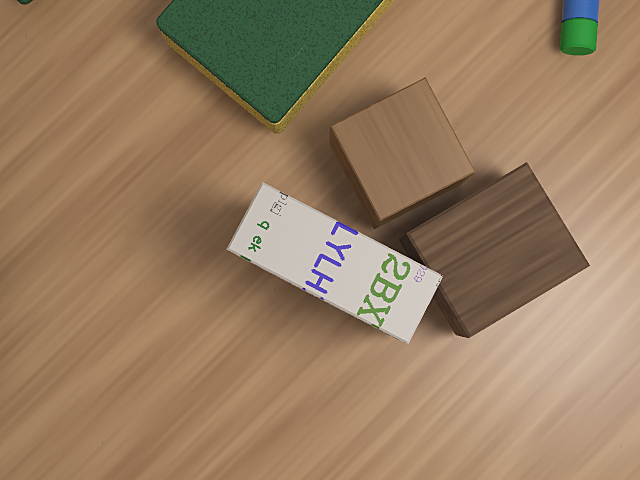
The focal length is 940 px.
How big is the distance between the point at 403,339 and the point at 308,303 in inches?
3.68

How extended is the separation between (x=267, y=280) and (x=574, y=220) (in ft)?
0.467

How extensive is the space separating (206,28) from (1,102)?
10.6cm

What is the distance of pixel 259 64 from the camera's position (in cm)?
40.3

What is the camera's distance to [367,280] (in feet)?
1.124

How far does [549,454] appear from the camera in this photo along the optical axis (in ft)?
1.386

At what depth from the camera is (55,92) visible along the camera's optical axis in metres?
0.434

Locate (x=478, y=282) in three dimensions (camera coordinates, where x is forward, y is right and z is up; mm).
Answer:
(387, 65, -17)

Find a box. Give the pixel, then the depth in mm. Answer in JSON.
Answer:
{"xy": [334, 263], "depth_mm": 343}

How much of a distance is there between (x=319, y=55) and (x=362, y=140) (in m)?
0.044

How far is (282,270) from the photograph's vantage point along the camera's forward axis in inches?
13.50

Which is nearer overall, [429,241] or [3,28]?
[429,241]

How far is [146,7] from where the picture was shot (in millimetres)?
437

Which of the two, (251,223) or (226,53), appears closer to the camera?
(251,223)

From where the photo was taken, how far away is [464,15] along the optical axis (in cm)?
43.6

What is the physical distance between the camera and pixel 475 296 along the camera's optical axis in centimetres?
38.6

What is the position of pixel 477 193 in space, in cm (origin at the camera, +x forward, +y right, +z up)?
(38.9, 6.5, 1.9)
